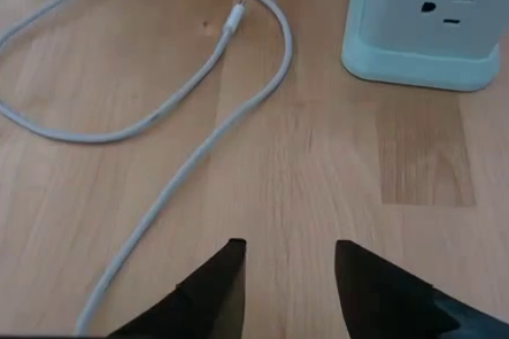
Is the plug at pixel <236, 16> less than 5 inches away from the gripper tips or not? no
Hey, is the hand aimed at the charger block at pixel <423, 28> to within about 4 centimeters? no
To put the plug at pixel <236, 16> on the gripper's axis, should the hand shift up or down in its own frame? up
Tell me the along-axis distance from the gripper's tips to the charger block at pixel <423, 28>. ~98 millimeters
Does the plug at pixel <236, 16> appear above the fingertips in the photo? yes
